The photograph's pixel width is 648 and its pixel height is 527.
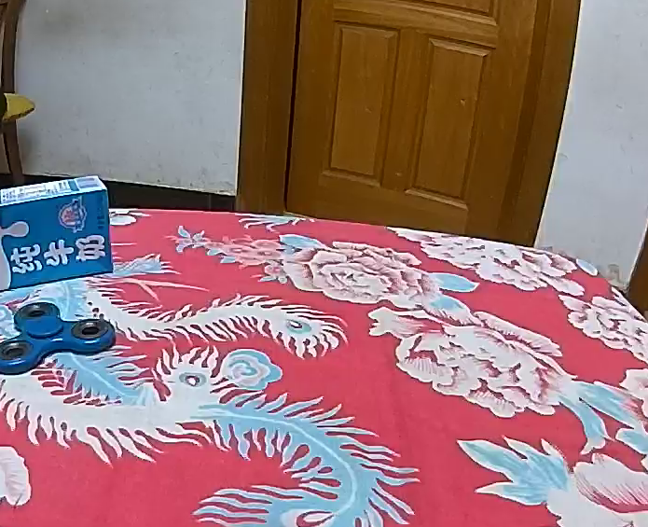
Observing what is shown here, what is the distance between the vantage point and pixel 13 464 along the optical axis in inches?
8.31

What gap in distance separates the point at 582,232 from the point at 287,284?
61.51 inches

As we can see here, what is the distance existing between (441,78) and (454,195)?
41.1 centimetres

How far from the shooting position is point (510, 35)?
1725 millimetres

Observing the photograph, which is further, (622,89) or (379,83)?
(379,83)

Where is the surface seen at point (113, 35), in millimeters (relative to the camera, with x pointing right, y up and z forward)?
(-682, 830, 1806)

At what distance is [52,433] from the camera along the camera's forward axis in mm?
234

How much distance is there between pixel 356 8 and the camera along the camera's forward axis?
73.60 inches

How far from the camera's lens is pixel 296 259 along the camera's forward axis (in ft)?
1.44

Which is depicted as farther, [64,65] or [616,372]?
[64,65]

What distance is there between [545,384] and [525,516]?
0.12m

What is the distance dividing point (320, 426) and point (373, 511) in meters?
0.06

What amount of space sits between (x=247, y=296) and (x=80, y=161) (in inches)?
74.77

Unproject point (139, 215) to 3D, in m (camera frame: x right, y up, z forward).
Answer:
(-0.162, 0.046, 0.495)

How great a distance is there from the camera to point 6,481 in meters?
0.20

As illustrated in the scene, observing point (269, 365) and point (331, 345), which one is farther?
point (331, 345)

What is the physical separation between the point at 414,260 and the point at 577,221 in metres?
1.43

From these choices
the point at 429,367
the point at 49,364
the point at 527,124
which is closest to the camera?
the point at 49,364

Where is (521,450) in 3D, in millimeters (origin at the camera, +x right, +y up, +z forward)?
(102, -88, 267)

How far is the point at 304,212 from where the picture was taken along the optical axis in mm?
2194

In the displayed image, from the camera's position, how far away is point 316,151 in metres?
2.10

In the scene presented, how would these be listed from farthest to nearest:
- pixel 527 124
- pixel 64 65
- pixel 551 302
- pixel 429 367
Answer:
pixel 64 65 > pixel 527 124 > pixel 551 302 > pixel 429 367

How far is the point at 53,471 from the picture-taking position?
8.32 inches
